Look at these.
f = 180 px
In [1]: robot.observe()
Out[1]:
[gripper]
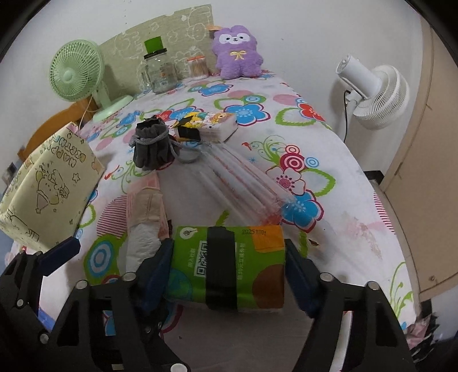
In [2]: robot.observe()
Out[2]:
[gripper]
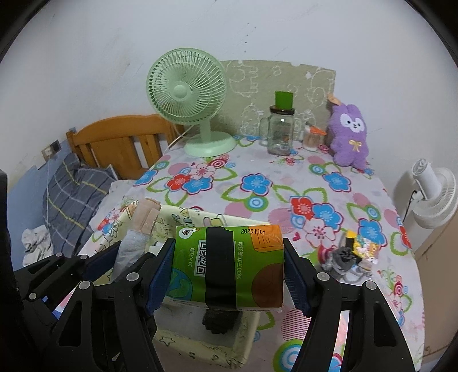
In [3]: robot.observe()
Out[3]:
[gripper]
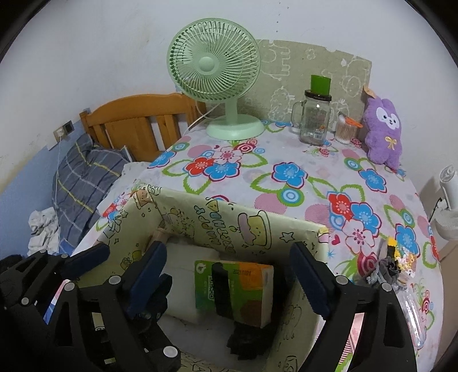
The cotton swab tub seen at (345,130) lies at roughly 40cm from the camera.
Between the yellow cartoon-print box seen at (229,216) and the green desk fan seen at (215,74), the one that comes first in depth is the yellow cartoon-print box.
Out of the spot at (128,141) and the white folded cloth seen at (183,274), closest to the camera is the white folded cloth seen at (183,274).
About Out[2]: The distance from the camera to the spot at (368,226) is 28cm.
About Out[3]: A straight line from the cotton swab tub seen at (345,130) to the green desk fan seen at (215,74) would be 38cm long.
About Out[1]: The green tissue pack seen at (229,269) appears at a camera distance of 9cm.
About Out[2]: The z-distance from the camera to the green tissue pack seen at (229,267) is 10cm.
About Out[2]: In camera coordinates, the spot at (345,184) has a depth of 38cm.
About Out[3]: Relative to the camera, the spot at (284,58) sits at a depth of 39cm.
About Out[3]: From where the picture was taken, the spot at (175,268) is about 18cm away.
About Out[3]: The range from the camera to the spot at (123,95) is 65cm.
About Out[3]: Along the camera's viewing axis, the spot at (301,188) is 30cm out.
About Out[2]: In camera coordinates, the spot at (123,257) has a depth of 12cm.
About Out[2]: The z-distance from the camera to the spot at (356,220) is 29cm.
